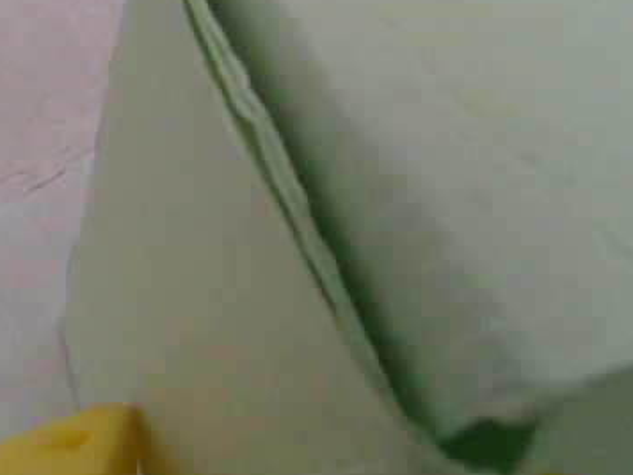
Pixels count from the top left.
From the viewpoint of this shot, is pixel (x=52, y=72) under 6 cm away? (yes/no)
No.
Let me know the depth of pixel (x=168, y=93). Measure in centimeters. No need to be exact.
6
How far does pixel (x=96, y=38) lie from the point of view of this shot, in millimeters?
155
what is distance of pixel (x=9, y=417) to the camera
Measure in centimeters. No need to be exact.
12
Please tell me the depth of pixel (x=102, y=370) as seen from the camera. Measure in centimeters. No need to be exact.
10
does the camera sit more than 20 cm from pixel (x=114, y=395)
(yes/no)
No.
